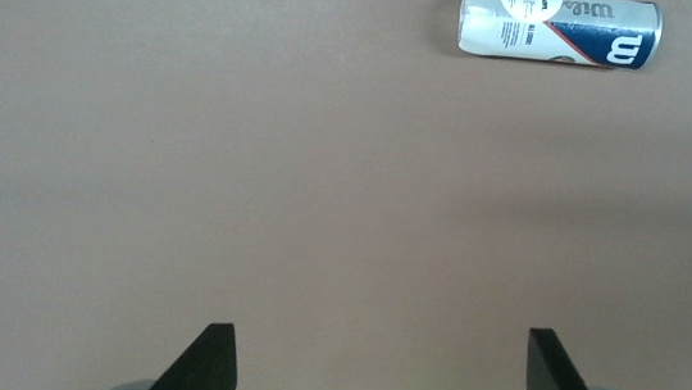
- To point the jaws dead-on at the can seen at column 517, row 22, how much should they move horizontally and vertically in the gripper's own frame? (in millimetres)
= right: 119 / up: 185
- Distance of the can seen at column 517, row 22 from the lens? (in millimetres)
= 527
